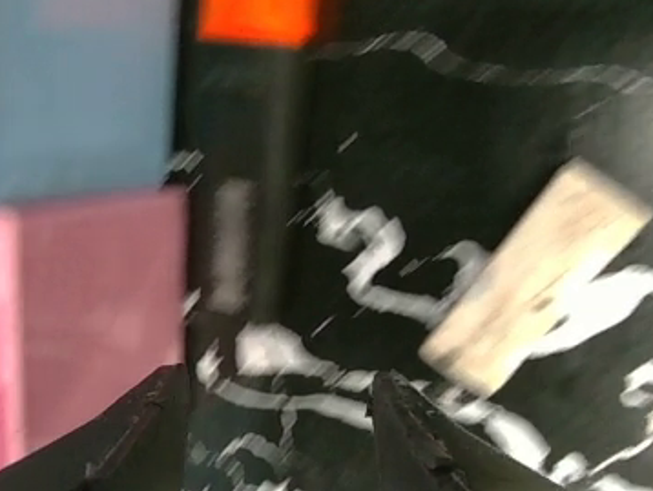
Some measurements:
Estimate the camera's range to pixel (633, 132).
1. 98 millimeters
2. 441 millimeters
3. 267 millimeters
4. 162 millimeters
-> 4.
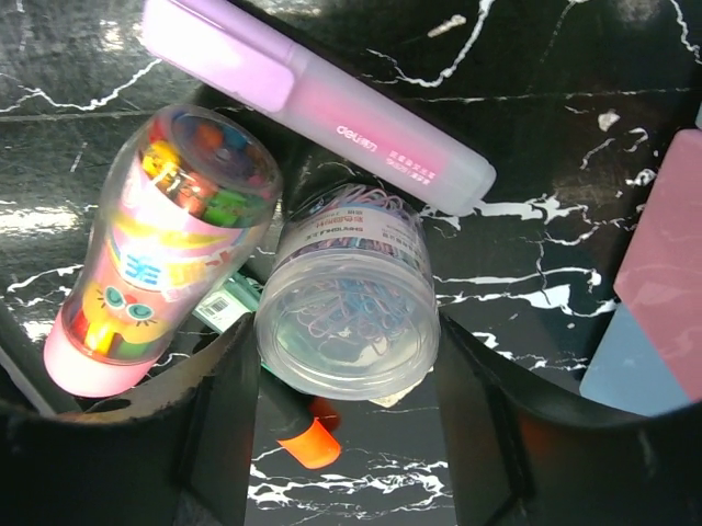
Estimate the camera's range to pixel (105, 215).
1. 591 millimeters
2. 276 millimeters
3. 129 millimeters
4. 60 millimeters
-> 3.
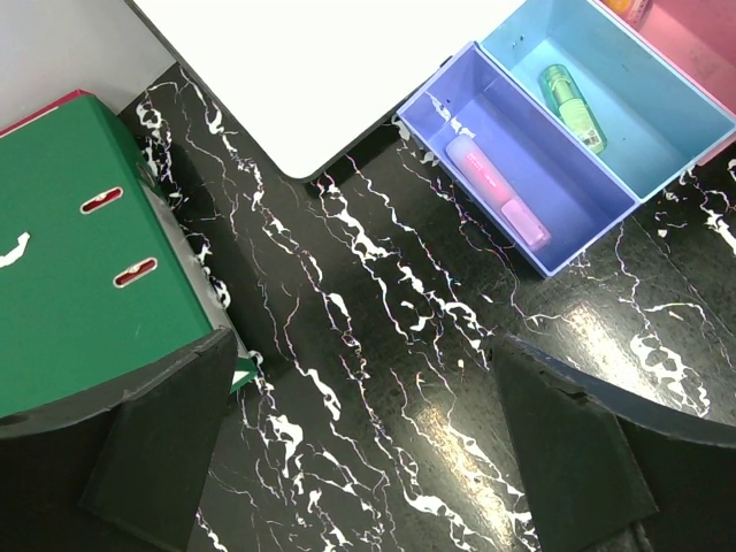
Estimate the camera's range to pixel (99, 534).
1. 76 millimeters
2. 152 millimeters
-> 1.
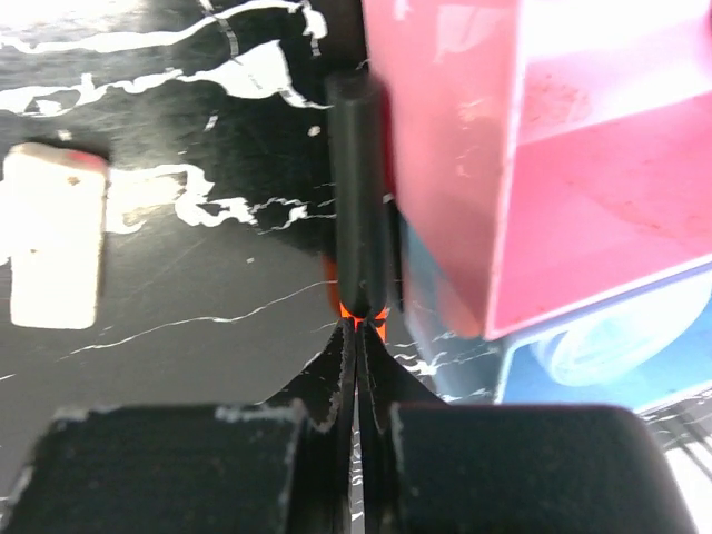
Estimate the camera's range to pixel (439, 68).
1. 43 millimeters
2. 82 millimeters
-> 2.
